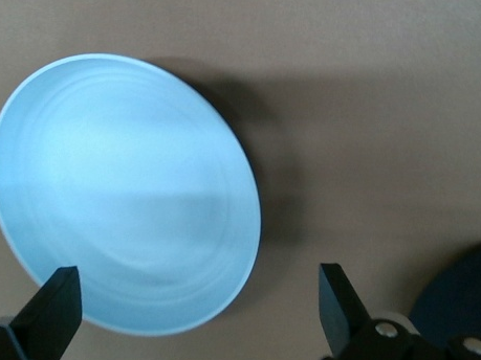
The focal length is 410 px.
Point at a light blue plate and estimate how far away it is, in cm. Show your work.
Position in the image: (125, 192)
Endpoints: (4, 105), (245, 281)
Size in pixels = √((245 - 4)² + (281 - 105)²) = 298 px
Physical size ≈ 19.6 cm
Distance from the camera = focal length · physical size / size in pixels = 410 · 19.6 / 298 = 27.0 cm
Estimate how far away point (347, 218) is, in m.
0.25
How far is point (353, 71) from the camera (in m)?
0.23
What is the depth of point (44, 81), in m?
0.27
